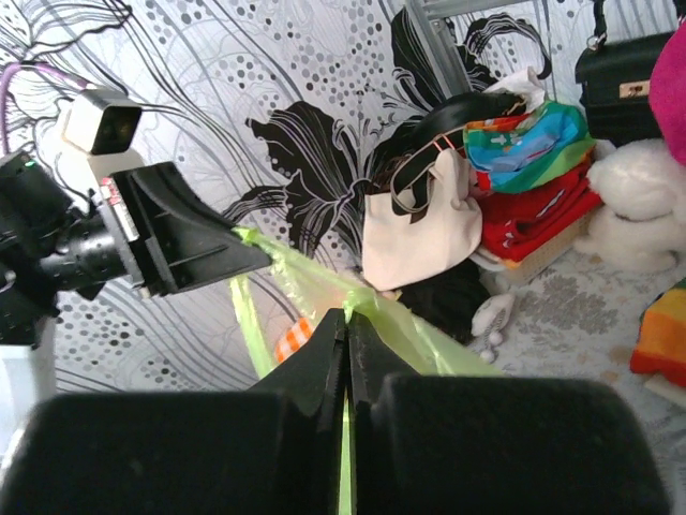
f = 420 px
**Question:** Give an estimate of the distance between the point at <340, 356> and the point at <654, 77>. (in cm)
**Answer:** about 48.9 centimetres

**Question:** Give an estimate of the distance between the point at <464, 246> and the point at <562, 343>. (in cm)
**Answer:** about 21.7 centimetres

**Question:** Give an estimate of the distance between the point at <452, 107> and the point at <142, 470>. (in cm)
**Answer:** about 82.6 centimetres

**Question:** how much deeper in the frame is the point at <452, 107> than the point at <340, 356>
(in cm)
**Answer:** about 67.0 centimetres

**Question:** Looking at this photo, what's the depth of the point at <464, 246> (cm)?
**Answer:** about 71.2 centimetres

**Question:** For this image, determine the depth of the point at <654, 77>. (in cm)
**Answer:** about 41.3 centimetres

